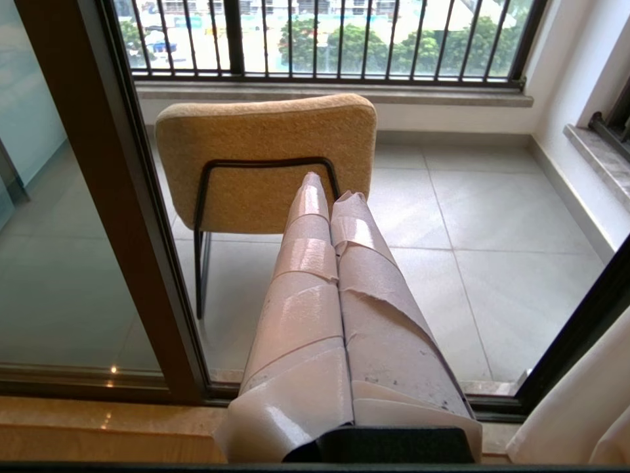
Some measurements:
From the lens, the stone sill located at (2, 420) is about 123.5cm away.
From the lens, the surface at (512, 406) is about 126.0cm away.
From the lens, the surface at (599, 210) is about 179.3cm away.
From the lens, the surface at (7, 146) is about 68.4cm away.
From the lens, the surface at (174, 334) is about 103.0cm away.
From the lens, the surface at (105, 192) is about 73.4cm away.
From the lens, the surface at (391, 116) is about 235.0cm away.
